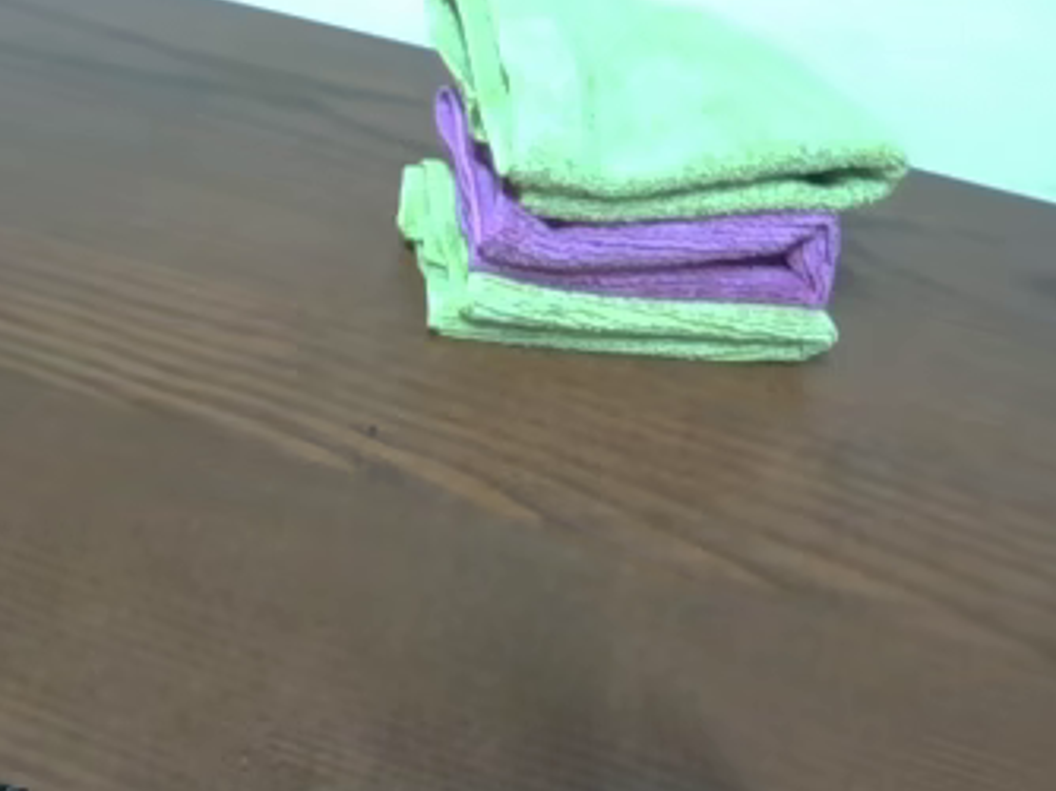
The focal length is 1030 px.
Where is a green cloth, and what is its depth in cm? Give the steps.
Position in the image: (649, 118)
Opposite edges: (437, 48), (869, 201)
Apparent span = √((869 - 437)² + (201 - 48)²) = 458 px
Actual span ≈ 16.4 cm
Distance from the camera = focal length × actual span / apparent span = 1030 × 16.4 / 458 = 36.9 cm
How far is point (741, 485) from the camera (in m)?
0.353
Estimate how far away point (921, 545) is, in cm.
34.3
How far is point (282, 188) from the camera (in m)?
0.452
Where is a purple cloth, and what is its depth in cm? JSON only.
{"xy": [757, 257], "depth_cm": 37.6}
